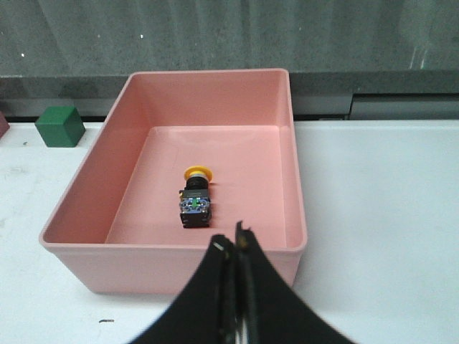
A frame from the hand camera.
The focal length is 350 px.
Is the yellow-capped push-button switch located at 196,198 to the gripper's left or to its right?

To center on the yellow-capped push-button switch located at 196,198, the arm must translate left.

From the fingertips, how far forward (along the gripper axis) is the yellow-capped push-button switch located at 196,198?

Along the tool axis, the yellow-capped push-button switch located at 196,198 sits beyond the tool tip by 0.295 meters.

